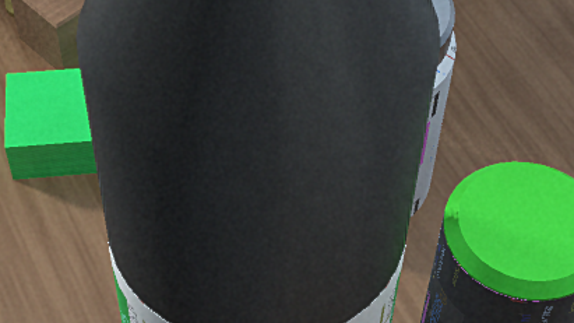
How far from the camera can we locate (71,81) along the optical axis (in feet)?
1.848

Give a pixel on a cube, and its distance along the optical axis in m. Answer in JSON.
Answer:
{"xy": [52, 10], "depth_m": 0.574}

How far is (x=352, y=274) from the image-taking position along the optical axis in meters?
0.318

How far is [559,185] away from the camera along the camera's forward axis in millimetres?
394

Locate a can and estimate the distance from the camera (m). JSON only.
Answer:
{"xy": [502, 309], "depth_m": 0.380}

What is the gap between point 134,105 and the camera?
0.899 ft
